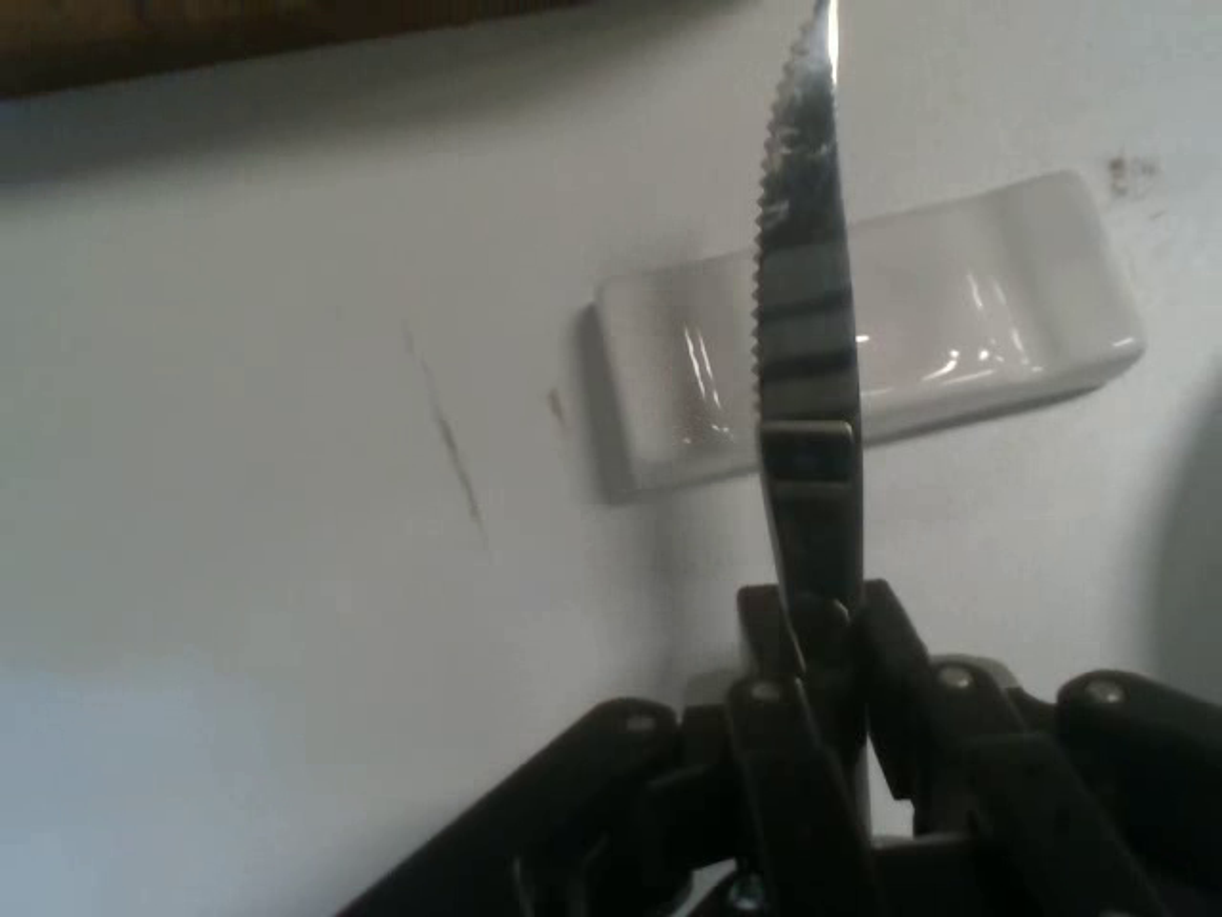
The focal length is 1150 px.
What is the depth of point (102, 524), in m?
0.24
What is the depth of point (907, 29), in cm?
25.8
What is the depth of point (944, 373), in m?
0.22
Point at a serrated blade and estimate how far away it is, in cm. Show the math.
Location: (804, 281)
Edges: (756, 308), (851, 305)
Size in the image = √((851 - 756)² + (308 - 305)²) = 95 px
Physical size ≈ 1.3 cm
Distance = focal length · physical size / size in the image = 1150 · 1.3 / 95 = 15.7 cm
